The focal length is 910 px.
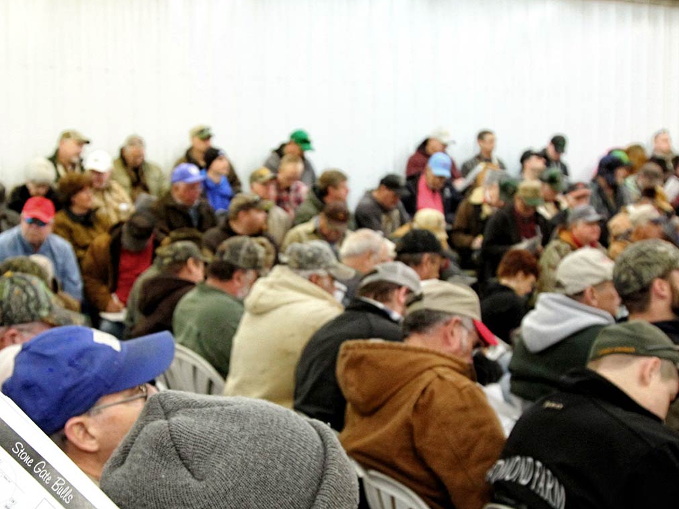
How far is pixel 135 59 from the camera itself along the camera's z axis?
32.3ft

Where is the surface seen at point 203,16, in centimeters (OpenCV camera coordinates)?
(-153, -264, 1021)

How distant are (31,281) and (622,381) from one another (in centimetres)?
171

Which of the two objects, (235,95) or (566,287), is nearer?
(566,287)

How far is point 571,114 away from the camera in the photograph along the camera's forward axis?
491 inches

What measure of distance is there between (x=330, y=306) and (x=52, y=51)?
692 centimetres

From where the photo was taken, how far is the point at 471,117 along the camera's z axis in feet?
38.5

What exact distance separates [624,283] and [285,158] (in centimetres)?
637

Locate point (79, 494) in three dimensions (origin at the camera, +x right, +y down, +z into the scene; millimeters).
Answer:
(-208, 192, 708)

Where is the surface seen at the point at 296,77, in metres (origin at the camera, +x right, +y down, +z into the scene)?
(-0.51, -2.05, 10.69)

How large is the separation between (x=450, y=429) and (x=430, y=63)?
945 centimetres

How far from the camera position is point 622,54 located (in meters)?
12.9

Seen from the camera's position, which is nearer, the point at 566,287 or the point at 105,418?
the point at 105,418

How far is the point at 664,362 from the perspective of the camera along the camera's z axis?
7.50 feet

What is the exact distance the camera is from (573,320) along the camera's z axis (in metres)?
3.07

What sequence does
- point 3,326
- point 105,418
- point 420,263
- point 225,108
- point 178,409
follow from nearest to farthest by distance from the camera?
1. point 178,409
2. point 105,418
3. point 3,326
4. point 420,263
5. point 225,108

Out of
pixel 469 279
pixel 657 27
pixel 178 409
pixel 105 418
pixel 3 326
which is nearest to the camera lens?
pixel 178 409

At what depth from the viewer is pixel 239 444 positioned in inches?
38.1

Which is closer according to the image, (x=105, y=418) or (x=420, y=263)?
(x=105, y=418)

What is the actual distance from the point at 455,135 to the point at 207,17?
346 centimetres

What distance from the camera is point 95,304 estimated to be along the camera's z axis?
609cm

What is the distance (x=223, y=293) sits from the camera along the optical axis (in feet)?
13.4

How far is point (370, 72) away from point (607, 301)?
796 centimetres
